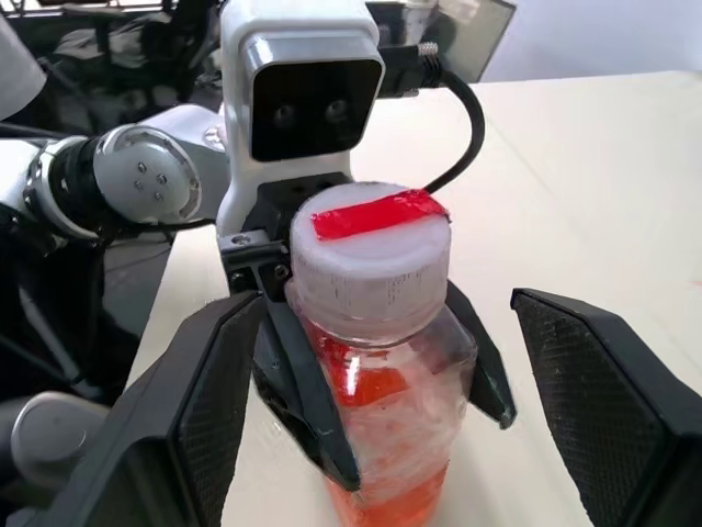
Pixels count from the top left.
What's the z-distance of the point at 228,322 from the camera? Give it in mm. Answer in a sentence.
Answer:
The z-distance from the camera to the point at 228,322 is 81 mm.
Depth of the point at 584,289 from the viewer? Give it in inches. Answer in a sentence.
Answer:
The camera sees the point at 584,289 at a depth of 13.8 in.
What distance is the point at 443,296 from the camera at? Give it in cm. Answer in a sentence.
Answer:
The point at 443,296 sits 10.7 cm from the camera.
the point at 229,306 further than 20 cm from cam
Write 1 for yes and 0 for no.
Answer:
0
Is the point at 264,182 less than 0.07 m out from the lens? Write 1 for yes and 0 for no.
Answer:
0
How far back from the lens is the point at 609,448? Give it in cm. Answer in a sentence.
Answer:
From the lens, the point at 609,448 is about 6.7 cm away.
